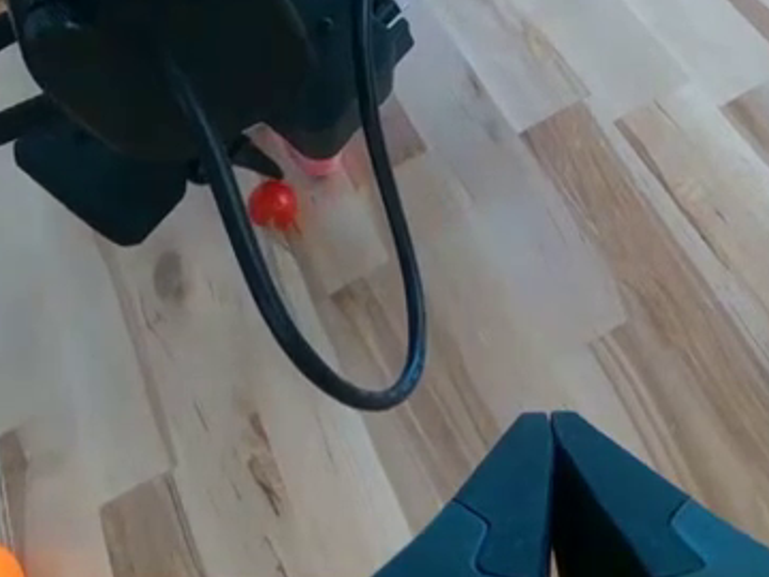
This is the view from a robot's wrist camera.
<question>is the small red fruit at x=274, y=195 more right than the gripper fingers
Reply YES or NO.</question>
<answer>NO</answer>
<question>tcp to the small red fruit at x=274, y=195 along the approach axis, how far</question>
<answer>About 27.0 cm.</answer>
